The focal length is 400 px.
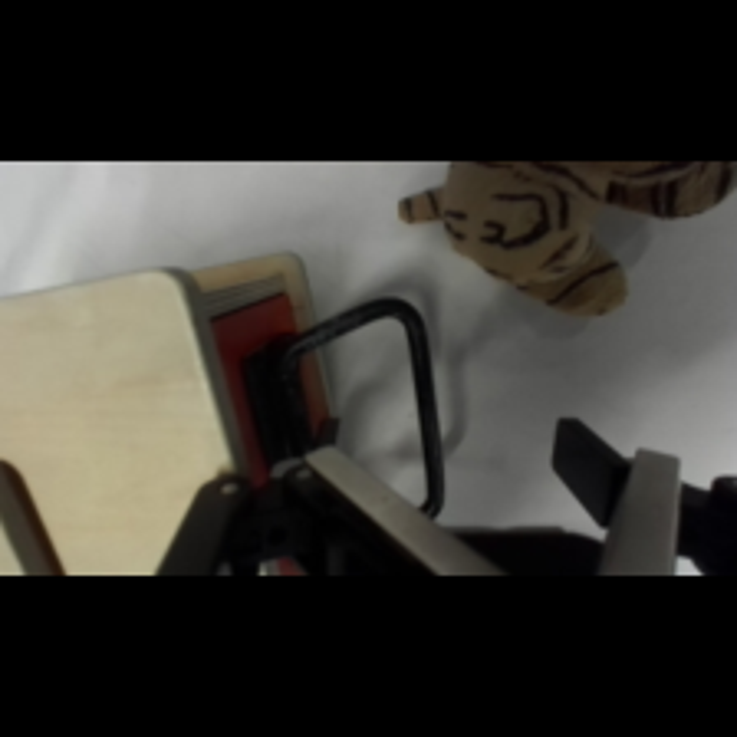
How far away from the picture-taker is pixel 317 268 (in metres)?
0.198

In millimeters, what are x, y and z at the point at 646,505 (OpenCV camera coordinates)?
(60, 29, 87)

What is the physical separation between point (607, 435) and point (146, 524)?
8.11 inches

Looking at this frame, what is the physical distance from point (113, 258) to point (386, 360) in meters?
0.154

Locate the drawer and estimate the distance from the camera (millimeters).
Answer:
[248, 353], 143 millimeters

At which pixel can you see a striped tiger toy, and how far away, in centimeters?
(544, 222), 10.9 centimeters

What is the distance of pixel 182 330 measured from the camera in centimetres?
10.3

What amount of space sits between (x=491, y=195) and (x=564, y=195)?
0.079ft

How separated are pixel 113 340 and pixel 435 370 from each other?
0.142 metres

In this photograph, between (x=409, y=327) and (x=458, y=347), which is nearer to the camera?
(x=409, y=327)

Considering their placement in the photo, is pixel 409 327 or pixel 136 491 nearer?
pixel 136 491

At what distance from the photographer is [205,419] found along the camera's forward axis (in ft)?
0.360

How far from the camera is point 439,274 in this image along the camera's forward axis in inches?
7.56

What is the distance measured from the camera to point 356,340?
205 millimetres

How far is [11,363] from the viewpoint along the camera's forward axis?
0.369 feet

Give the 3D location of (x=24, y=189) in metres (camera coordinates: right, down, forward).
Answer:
(-0.179, -0.096, 0.206)

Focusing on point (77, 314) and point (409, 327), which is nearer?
point (77, 314)

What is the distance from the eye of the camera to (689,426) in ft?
0.643

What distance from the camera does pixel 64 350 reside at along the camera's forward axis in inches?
4.30
